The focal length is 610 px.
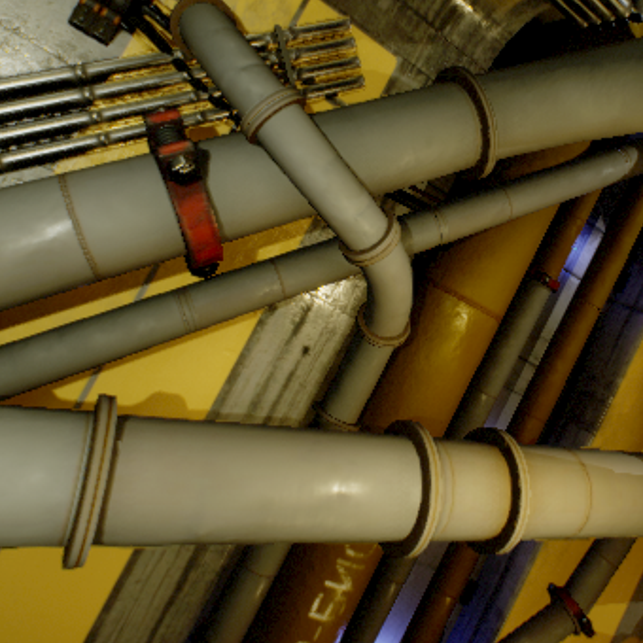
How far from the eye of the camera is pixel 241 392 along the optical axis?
3836 mm

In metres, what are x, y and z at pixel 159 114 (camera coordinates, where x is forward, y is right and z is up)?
(2.61, -0.67, 0.89)

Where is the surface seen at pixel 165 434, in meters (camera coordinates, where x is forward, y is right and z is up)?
(2.65, -0.61, -0.43)

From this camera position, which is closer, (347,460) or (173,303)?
(347,460)

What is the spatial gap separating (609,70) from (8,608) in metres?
4.30

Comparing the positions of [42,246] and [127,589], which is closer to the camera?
[42,246]

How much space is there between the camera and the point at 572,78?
2941 mm

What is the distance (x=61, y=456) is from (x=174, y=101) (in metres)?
1.81

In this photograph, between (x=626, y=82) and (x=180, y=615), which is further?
(x=180, y=615)

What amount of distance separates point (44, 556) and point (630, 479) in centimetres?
332

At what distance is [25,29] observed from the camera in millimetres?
3021

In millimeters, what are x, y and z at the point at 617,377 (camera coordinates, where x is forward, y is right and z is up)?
(4824, 2477, -462)

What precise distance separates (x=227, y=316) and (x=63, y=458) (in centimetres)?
110

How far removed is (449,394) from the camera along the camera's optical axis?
4.00 meters

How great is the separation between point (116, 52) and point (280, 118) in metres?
1.13

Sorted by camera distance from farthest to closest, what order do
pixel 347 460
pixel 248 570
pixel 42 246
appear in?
pixel 248 570 > pixel 347 460 > pixel 42 246

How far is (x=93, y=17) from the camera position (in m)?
3.03

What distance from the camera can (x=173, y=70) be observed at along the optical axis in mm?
3183

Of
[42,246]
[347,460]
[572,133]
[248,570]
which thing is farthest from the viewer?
[248,570]

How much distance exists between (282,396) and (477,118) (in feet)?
6.73

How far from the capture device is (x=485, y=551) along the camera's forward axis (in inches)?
128

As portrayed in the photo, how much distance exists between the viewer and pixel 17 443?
2.42 metres

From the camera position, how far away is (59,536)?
2.49 m
